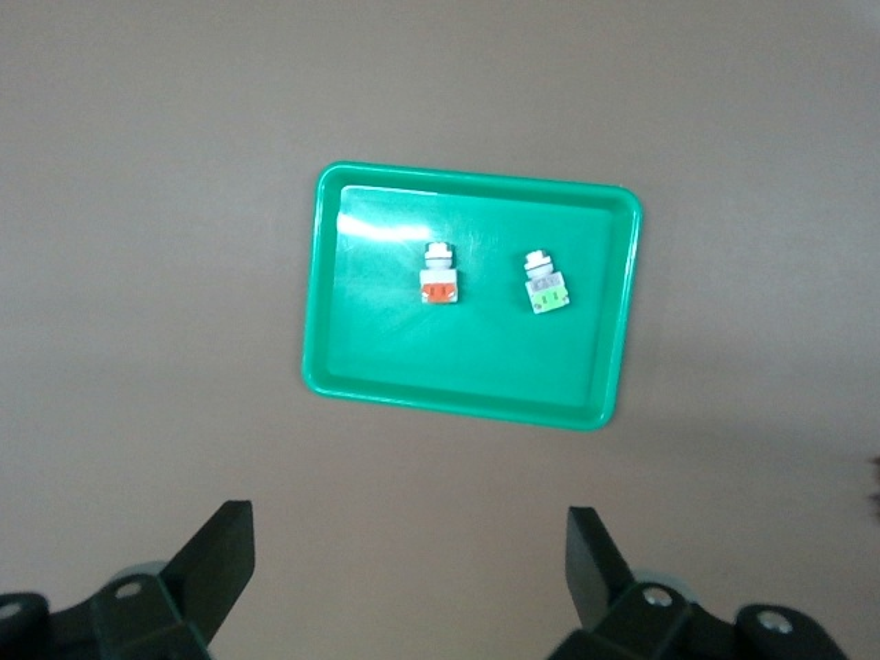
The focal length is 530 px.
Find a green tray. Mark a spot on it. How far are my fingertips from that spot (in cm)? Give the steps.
Where the fingertips would meet: pixel (410, 537), depth ~ 16.4 cm
Green tray: pixel (481, 356), depth ~ 58.7 cm
Ahead = object depth - fingertip depth = 58.7 - 16.4 = 42.3 cm
Right of the fingertips ~ 5.2 cm
Down from the fingertips ~ -3.9 cm
Distance = sqrt(ahead**2 + right**2 + down**2) = sqrt(42.3**2 + 5.2**2 + (-3.9)**2) = 42.8 cm
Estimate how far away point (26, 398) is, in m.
0.645
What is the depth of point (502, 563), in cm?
61.2
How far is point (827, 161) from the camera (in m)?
0.532
